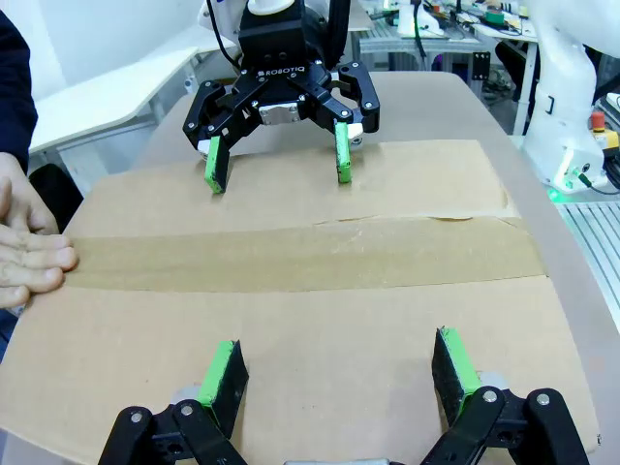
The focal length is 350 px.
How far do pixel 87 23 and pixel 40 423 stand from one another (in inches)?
74.20

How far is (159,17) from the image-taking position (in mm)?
1851

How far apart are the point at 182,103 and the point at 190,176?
1.592 feet

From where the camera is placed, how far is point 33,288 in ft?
0.638

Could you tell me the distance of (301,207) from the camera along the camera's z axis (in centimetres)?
23.1

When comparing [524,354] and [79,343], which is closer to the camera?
[524,354]

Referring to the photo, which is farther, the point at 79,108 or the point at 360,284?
the point at 79,108

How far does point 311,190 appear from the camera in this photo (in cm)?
24.1

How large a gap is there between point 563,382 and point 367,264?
0.379 feet

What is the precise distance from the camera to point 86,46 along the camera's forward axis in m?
1.297

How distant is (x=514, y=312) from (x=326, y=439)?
0.104 meters

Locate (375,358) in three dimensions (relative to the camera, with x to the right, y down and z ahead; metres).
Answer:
(0.028, 0.051, 0.142)

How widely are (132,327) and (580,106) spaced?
687mm

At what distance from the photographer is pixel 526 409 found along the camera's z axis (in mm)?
80

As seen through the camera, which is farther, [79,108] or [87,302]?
[79,108]

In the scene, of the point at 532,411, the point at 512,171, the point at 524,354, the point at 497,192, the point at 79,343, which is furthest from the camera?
the point at 512,171

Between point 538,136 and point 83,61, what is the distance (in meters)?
1.835

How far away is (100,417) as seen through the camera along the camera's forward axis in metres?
0.130

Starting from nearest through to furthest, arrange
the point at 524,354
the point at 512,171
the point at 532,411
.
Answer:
the point at 532,411 < the point at 524,354 < the point at 512,171

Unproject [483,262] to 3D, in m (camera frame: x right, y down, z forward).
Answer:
(0.092, 0.013, 0.170)

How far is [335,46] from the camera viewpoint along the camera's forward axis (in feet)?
0.935

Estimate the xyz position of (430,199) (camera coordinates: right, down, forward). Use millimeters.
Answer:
(79, -25, 220)

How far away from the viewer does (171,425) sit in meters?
0.091
